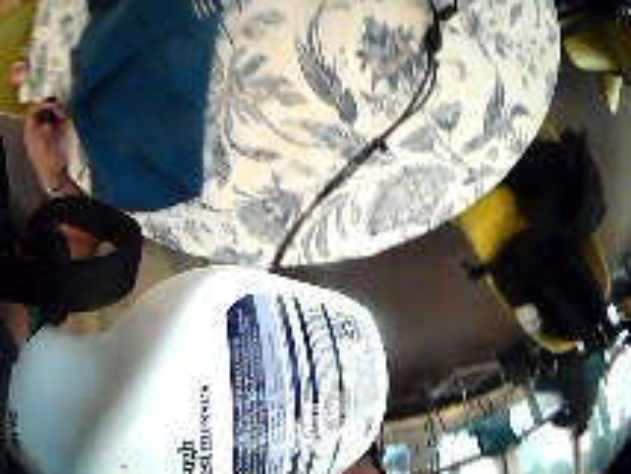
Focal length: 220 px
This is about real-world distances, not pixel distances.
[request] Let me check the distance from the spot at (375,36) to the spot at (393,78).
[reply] I'd say 1.8 in.
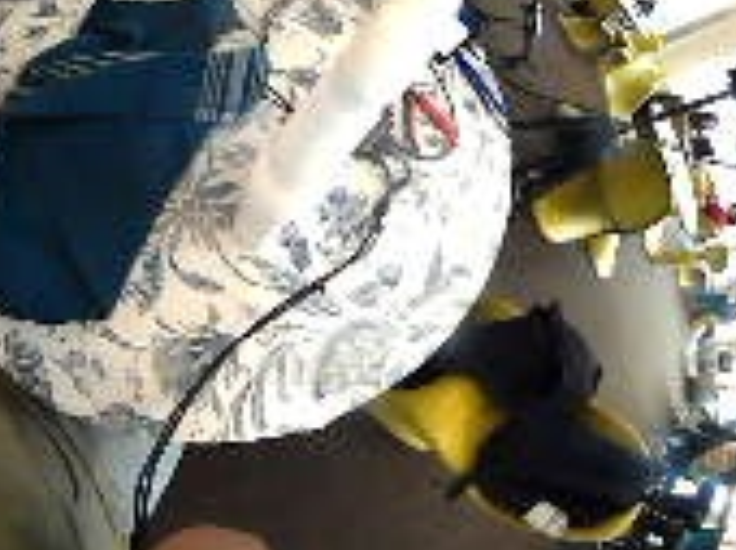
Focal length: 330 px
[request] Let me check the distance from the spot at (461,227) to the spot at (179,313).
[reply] I'd say 15.0 in.
